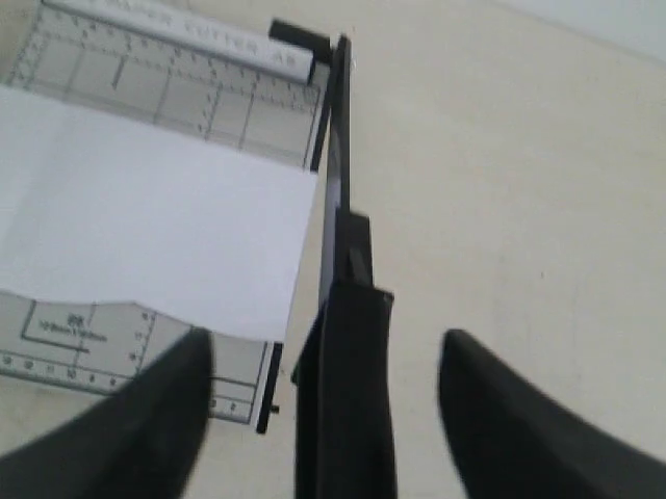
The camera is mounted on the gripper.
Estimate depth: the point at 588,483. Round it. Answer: about 0.06 m
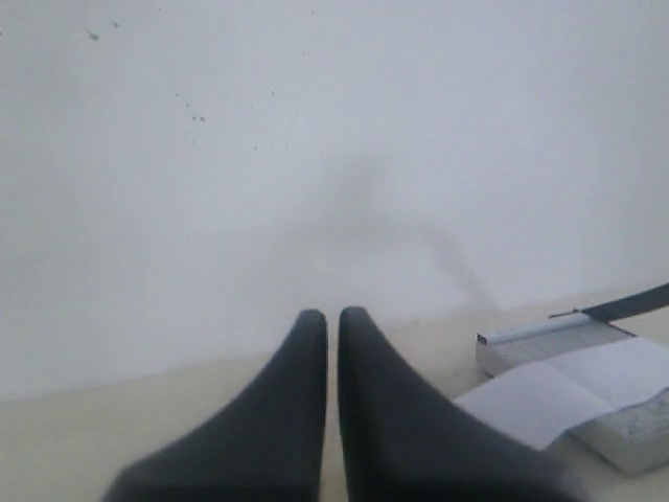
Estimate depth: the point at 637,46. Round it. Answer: about 0.78 m
